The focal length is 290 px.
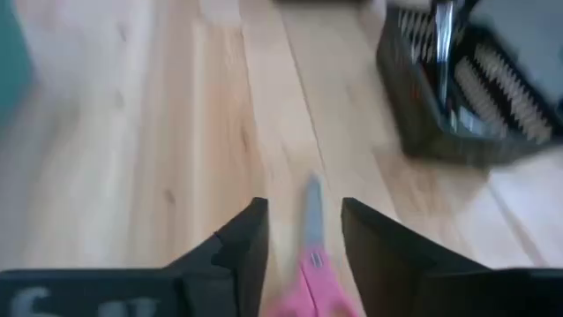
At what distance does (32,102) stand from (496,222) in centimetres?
33.9

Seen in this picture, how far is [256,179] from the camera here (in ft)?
0.63

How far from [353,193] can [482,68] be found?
0.626ft

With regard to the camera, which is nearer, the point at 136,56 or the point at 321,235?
the point at 321,235

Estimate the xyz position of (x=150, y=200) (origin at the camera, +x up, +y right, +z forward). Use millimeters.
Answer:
(-24, -77, 168)

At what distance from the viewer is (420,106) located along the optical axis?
0.637 feet

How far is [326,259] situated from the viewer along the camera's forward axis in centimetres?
16.7

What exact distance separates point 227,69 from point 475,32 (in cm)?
24.0

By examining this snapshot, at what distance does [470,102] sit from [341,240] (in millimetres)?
203

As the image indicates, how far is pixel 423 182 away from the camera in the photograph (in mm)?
219

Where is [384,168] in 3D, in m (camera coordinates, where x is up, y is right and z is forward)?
(-0.007, 0.079, 0.220)

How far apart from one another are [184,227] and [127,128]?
0.08m

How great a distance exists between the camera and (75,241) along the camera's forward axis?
147 mm

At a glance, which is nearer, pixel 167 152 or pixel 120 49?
pixel 167 152

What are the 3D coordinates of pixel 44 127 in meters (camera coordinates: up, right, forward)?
(0.020, -0.150, 0.181)

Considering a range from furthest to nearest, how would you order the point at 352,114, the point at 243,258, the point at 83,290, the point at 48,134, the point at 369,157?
the point at 352,114, the point at 369,157, the point at 48,134, the point at 243,258, the point at 83,290

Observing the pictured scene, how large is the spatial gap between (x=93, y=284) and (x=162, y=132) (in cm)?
17.7

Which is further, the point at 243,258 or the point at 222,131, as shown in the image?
the point at 222,131

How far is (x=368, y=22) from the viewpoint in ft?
1.16

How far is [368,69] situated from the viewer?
0.964 ft

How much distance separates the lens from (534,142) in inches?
7.31

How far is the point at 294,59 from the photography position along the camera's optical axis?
0.28 meters

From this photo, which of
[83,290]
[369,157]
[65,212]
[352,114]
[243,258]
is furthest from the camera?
[352,114]
